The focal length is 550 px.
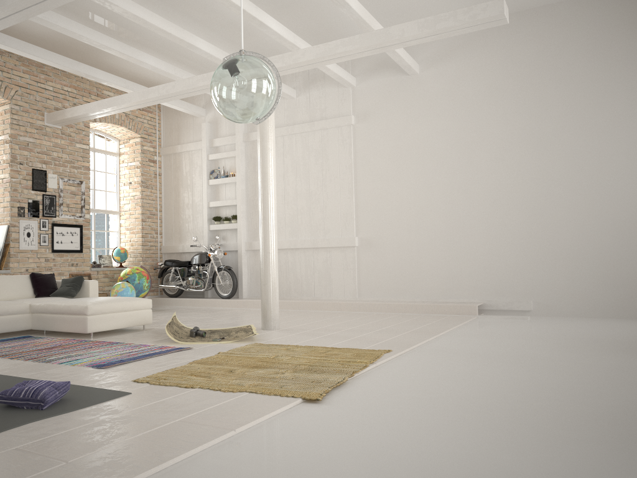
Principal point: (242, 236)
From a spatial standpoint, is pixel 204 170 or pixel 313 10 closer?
pixel 313 10

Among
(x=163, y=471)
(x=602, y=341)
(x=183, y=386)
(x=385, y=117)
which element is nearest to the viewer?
(x=163, y=471)

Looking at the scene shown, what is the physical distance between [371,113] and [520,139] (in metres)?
2.53

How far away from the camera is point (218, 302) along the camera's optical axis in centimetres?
1106

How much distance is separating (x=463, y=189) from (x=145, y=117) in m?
6.86

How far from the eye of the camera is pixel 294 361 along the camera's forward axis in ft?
15.8

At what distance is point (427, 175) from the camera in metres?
9.48

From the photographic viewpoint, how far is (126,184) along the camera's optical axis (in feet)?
40.5

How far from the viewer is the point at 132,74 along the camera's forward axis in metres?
11.3

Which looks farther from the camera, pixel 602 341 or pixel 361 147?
pixel 361 147

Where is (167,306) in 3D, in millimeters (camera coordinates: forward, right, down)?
(11738, -1588, 1489)

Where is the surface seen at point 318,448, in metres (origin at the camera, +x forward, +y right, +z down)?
(2.64, 0.37, 1.01)

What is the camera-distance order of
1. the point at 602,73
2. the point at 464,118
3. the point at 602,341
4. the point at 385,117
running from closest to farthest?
the point at 602,341 → the point at 602,73 → the point at 464,118 → the point at 385,117

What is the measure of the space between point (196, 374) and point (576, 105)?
7.33m

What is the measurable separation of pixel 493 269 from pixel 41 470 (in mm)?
8142

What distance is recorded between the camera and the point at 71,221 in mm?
10483

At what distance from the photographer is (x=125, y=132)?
12059 mm

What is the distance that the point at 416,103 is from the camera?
9621mm

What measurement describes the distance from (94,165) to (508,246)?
26.8ft

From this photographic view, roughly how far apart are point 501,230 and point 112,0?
6.66 metres

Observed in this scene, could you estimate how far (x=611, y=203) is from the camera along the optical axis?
8.04 m

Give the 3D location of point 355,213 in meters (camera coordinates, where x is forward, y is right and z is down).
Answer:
(10.16, 2.08, -0.42)

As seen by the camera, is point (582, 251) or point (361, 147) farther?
point (361, 147)
